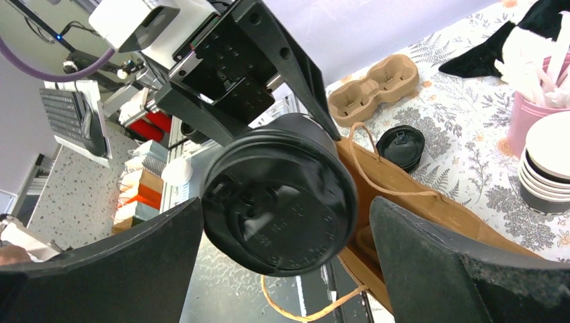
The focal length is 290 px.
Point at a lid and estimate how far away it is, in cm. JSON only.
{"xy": [279, 202], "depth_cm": 14.6}
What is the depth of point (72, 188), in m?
1.98
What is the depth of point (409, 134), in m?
0.59
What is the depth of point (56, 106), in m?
0.77
